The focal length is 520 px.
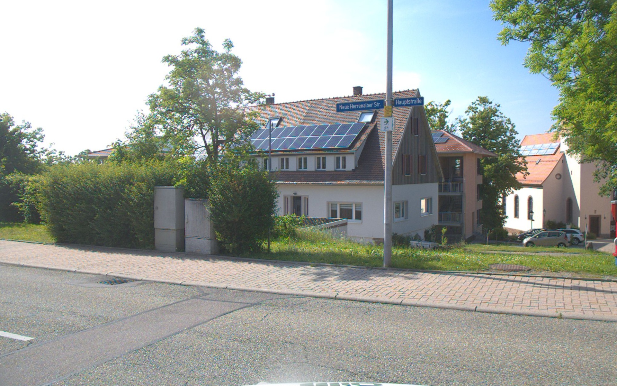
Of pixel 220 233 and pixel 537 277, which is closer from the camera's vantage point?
pixel 537 277

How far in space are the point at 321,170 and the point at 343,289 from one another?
95.0 feet

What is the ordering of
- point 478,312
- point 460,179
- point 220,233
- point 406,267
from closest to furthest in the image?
point 478,312 → point 406,267 → point 220,233 → point 460,179

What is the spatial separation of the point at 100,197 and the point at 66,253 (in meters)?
1.60

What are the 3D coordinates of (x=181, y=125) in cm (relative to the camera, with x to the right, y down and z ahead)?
(-357, -165, 1404)

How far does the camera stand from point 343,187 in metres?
35.5

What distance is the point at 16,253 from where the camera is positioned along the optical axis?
13564mm

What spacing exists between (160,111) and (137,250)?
3591mm

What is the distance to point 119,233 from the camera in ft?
44.0

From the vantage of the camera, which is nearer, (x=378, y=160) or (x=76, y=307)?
(x=76, y=307)

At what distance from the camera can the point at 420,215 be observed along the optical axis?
39131mm

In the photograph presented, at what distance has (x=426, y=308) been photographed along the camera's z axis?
22.0 ft

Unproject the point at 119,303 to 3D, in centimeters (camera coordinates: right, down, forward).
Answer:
(-273, 152, 730)

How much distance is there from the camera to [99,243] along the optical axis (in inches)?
558

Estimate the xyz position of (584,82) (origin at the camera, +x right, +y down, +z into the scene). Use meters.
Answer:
(5.49, -2.07, 10.54)

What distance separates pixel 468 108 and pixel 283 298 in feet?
251

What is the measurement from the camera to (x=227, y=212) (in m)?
11.5

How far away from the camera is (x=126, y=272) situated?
10108 millimetres

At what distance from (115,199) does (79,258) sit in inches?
73.8

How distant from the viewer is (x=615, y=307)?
6.47 metres

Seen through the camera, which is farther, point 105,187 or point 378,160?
point 378,160

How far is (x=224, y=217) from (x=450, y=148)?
48424mm

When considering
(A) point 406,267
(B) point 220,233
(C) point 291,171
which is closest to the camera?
(A) point 406,267
